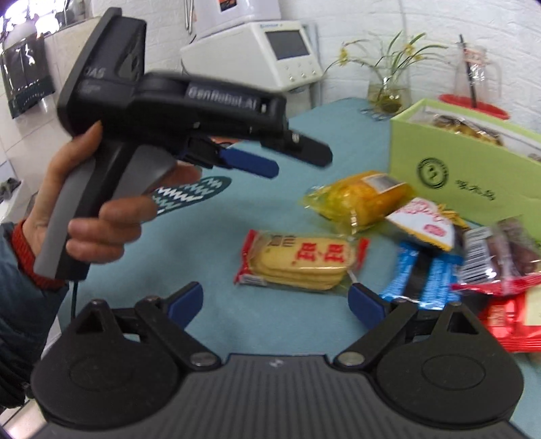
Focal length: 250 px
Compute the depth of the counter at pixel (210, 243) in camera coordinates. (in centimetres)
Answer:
In camera coordinates, the counter at pixel (210, 243) has a depth of 25.7 centimetres.
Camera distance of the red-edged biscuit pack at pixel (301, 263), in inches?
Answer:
The depth of the red-edged biscuit pack at pixel (301, 263) is 7.4 inches.
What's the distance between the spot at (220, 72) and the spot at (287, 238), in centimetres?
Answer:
Between the spot at (220, 72) and the spot at (287, 238), the distance is 72.3 centimetres.
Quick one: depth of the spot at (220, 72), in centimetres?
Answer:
The z-distance from the camera to the spot at (220, 72) is 69.2 centimetres.
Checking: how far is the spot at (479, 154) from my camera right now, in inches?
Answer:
The distance between the lens and the spot at (479, 154) is 6.9 inches.
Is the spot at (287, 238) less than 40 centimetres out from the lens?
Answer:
yes
